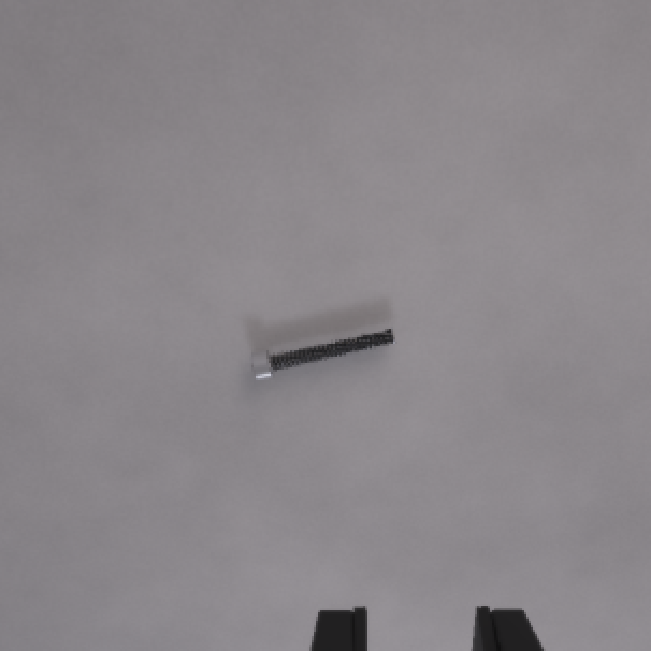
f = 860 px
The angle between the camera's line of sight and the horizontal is 57°.
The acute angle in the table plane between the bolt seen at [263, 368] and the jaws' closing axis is 13°.
